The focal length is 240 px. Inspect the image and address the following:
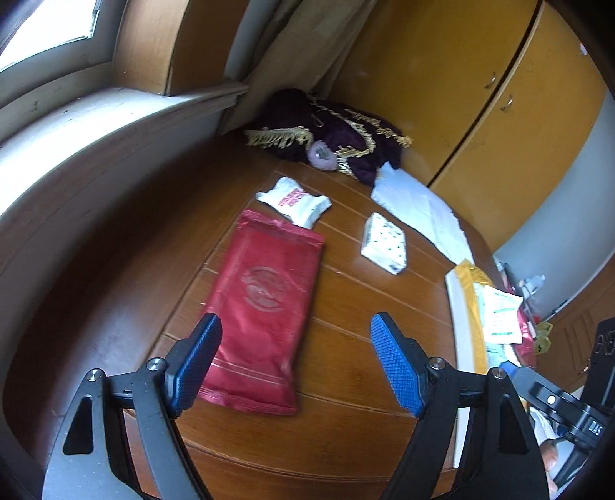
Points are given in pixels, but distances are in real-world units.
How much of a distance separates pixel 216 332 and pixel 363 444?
14.5cm

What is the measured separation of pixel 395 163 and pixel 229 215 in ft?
1.582

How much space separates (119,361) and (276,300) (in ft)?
0.401

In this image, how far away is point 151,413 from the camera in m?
0.046

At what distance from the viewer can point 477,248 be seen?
51.9 cm

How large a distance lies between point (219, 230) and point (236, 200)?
0.050 metres

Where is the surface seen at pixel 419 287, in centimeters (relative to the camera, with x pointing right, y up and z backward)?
(16.2, -4.7, -27.9)

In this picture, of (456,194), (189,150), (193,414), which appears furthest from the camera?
(456,194)

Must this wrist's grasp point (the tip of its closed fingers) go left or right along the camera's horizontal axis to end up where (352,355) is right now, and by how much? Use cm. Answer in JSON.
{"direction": "right", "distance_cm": 4.8}

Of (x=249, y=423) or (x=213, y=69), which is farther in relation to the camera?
(x=213, y=69)

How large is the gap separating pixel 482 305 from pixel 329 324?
0.214m

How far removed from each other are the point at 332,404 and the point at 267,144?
34.6cm

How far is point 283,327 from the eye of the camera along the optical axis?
156 mm

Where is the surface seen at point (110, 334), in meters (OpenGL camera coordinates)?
(-0.126, -0.056, -0.118)

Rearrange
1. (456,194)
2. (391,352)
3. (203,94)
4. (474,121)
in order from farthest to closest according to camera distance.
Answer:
(456,194)
(474,121)
(203,94)
(391,352)

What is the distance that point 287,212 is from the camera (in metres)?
0.252

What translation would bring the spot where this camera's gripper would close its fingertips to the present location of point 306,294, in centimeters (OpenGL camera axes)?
(0.9, 0.2, -5.4)

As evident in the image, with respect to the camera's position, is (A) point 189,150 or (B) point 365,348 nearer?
(B) point 365,348

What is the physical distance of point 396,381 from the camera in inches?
2.96

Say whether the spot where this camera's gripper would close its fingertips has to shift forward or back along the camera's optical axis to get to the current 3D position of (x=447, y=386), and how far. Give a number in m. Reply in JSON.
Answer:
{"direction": "back", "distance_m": 0.074}

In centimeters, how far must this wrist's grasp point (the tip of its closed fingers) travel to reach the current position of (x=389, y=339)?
5.7

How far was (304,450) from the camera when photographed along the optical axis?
119mm

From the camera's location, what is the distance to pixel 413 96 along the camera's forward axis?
46.6cm

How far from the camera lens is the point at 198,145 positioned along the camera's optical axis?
29.1 centimetres

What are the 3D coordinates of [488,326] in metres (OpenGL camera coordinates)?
(0.244, -0.094, -0.215)

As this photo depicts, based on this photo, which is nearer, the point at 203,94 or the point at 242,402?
the point at 242,402

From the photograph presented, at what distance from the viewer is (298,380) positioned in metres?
0.153
